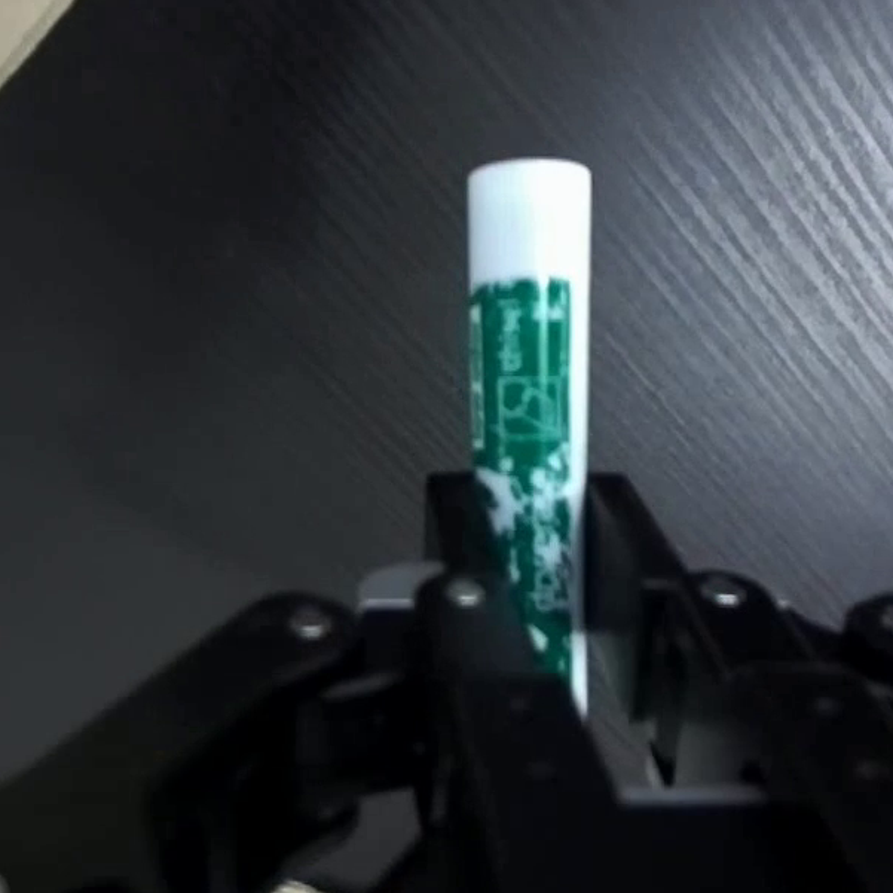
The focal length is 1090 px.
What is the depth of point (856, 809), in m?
0.085
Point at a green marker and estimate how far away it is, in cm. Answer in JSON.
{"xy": [528, 190], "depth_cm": 16.2}
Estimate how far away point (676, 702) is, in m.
0.123
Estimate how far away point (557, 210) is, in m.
0.162
